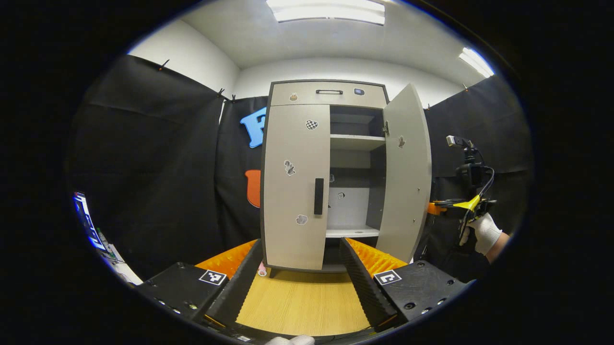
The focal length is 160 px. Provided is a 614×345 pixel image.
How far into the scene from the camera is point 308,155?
1.925 ft

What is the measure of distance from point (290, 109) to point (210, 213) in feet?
3.422

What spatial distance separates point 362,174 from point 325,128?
0.411m

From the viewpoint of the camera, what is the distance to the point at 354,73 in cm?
127.2

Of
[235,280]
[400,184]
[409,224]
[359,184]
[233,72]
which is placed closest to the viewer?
[235,280]

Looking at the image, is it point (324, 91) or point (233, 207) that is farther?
point (233, 207)

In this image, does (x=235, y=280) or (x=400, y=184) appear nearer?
(x=235, y=280)

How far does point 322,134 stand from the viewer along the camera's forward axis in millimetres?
584

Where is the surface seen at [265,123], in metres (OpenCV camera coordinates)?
(-0.165, -0.245, 0.600)

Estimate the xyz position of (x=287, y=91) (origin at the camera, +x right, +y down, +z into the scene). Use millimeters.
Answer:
(-80, -432, 599)

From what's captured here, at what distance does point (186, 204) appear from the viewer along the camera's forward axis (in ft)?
2.692

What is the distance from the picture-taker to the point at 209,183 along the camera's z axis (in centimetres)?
102.6

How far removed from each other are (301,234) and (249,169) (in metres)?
0.732

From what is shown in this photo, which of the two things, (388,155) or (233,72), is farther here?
(233,72)

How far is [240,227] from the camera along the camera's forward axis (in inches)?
43.75

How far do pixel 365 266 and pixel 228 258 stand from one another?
11.1 centimetres

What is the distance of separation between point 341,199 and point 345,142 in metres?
0.378

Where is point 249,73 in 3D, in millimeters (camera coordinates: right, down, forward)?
(-702, -1448, 1435)

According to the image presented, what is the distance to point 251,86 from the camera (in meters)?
1.418

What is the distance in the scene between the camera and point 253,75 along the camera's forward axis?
56.11 inches

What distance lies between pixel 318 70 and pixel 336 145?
1307 mm

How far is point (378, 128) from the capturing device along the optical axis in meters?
0.641

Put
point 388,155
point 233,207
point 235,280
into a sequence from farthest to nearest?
point 233,207 → point 388,155 → point 235,280
